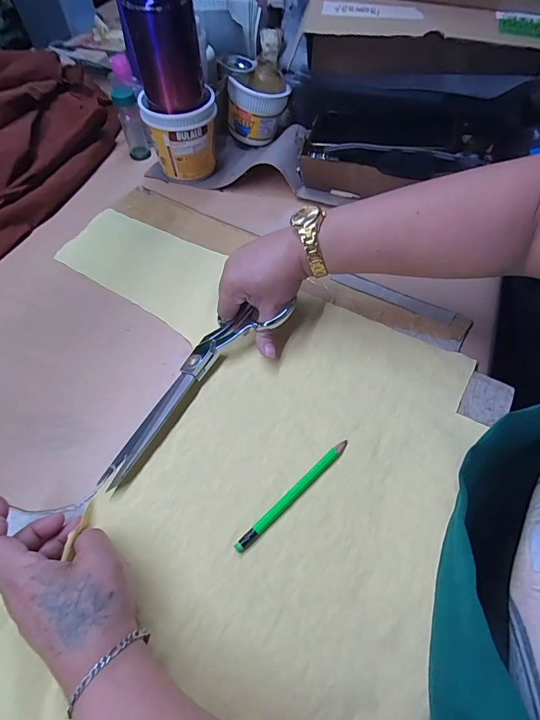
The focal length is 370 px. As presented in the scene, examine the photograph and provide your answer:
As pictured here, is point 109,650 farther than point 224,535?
No

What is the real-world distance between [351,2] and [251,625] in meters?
0.59

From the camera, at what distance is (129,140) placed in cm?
54.5

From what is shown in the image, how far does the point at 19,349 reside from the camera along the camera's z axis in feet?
1.22

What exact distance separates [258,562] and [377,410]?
16.1 centimetres

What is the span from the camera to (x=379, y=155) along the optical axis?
0.42 m

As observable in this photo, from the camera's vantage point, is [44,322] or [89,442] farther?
[44,322]

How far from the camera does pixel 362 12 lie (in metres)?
0.39

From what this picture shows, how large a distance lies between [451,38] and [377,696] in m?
0.56

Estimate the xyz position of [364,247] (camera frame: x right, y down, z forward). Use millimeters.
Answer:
(77, -92, 304)

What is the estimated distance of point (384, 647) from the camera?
0.24 meters

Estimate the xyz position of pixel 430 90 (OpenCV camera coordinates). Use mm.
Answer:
(191, -319, 439)

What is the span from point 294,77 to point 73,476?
1.796ft

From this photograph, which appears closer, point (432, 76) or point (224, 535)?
point (224, 535)

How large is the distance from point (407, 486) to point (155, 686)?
0.21m

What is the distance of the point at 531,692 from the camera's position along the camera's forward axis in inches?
5.77

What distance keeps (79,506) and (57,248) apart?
32.0 cm

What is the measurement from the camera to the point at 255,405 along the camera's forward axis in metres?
0.34

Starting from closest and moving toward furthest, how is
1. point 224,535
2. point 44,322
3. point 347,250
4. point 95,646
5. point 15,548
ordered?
point 95,646
point 15,548
point 224,535
point 347,250
point 44,322

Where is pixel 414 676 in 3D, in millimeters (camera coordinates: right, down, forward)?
(91, 198, 232)

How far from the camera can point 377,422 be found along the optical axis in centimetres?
32.9

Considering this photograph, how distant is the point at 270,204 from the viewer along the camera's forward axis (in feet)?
1.65

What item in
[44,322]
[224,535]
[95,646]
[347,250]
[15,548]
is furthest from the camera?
[44,322]
